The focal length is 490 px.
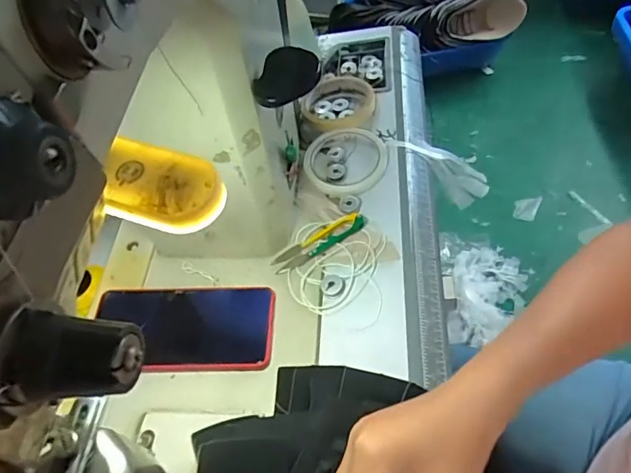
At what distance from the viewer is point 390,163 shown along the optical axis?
555 mm

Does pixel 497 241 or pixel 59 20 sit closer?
pixel 59 20

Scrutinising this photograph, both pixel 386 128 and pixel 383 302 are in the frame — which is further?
pixel 386 128

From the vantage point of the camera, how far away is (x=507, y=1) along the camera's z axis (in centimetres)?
143.6

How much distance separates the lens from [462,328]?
3.760ft

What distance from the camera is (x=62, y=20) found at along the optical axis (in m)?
0.139

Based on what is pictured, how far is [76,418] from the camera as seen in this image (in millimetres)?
247

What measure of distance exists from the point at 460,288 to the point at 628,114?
705mm

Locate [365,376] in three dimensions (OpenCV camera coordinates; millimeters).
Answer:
(41, 114, 405)

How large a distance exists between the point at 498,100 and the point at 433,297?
1327 millimetres

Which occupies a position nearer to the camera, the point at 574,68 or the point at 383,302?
the point at 383,302

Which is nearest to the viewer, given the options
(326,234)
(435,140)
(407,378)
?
(407,378)

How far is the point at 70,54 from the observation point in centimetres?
14.5

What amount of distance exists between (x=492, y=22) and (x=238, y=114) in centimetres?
139.6

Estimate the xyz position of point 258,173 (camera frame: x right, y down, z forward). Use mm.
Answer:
(-47, -53, 413)

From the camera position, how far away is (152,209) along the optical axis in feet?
0.665

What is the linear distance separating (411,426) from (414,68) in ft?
1.647

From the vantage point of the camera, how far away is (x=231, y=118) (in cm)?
36.0

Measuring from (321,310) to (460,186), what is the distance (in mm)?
253

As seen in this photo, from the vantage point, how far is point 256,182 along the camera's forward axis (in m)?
0.418

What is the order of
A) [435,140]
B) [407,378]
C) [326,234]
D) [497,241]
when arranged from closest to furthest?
[407,378]
[326,234]
[497,241]
[435,140]

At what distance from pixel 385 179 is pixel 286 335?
209 millimetres

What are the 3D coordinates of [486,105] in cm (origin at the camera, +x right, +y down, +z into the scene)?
(56.2, -43.2, 157.4)
